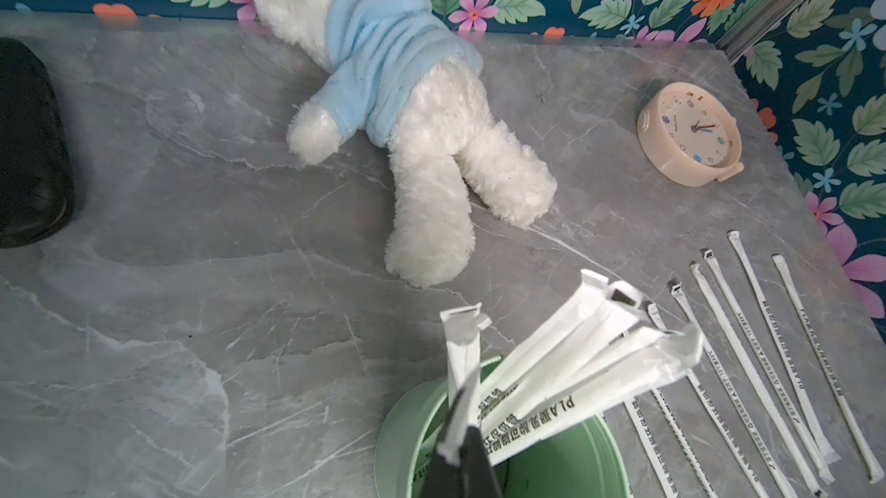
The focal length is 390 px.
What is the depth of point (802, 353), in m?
0.441
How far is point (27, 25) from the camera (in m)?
0.340
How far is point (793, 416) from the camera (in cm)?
40.1
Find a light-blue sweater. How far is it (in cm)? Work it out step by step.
Pixel: (389, 41)
Endpoints: (315, 101), (431, 5)
Span in pixels = √((431 - 315)² + (101 - 5)²) = 151 px
True span ≈ 12.2 cm
Depth = focal length · true span / span in pixels = 390 · 12.2 / 151 = 31.5 cm
